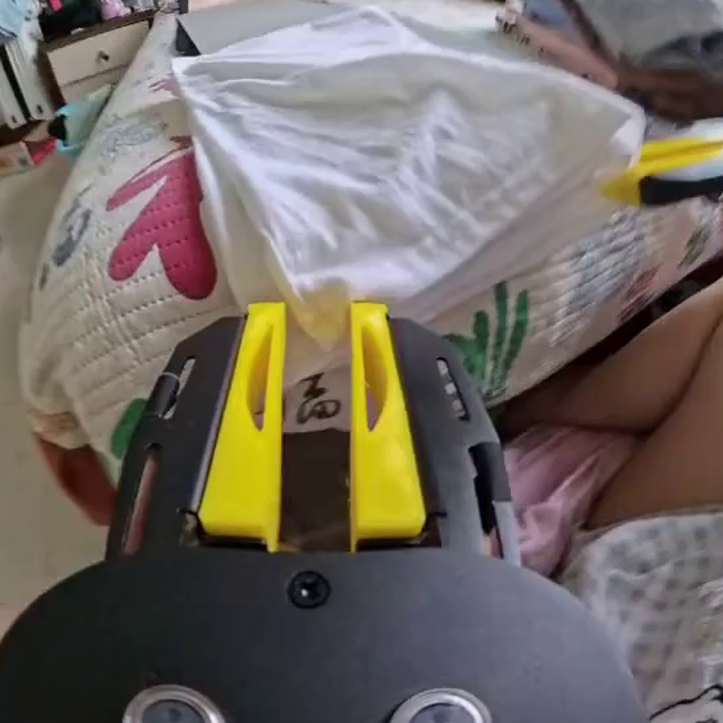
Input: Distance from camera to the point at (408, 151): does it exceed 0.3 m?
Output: No.
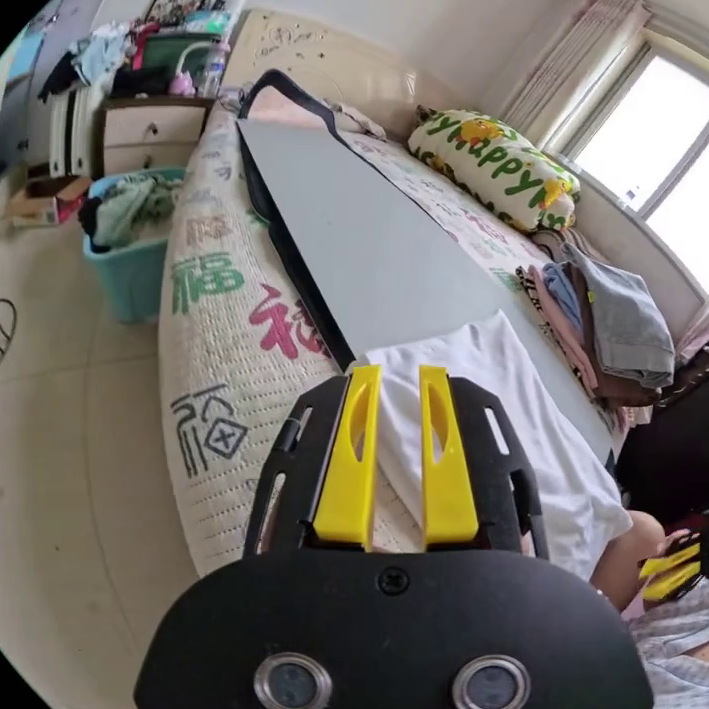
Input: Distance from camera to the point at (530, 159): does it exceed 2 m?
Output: No.
